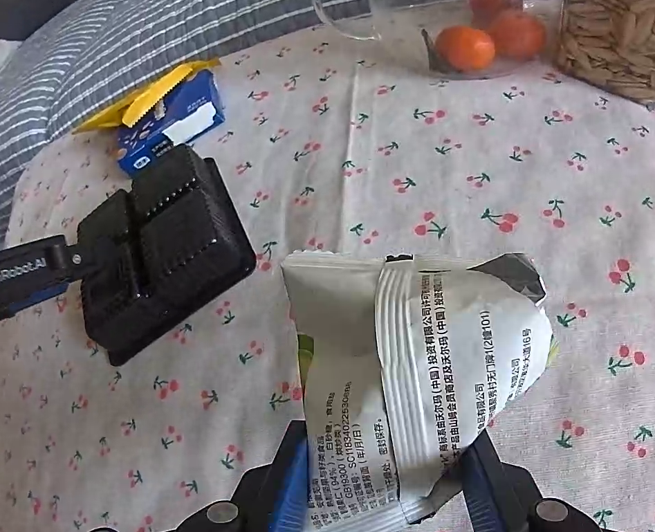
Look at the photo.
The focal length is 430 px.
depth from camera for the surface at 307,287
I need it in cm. approximately 12.4 centimeters
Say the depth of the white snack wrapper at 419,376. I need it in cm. approximately 9.9 centimeters
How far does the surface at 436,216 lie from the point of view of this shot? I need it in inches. approximately 8.3 inches
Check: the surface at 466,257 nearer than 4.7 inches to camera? nope
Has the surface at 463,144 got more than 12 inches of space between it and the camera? nope
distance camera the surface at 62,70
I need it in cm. approximately 50.5 centimeters
